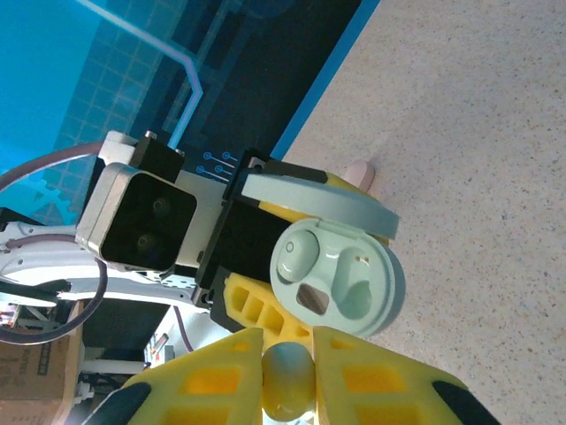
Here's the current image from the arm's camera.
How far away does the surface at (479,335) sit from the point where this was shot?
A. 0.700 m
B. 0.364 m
B. 0.364 m
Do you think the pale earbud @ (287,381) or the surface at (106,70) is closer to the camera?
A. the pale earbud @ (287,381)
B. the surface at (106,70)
A. the pale earbud @ (287,381)
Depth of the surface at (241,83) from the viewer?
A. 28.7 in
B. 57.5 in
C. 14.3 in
A. 28.7 in
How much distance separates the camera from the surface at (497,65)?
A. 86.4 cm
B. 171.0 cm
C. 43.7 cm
C. 43.7 cm
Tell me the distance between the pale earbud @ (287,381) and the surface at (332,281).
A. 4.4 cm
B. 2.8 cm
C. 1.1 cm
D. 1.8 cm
A. 4.4 cm
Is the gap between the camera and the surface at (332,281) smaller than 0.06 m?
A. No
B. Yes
A. No
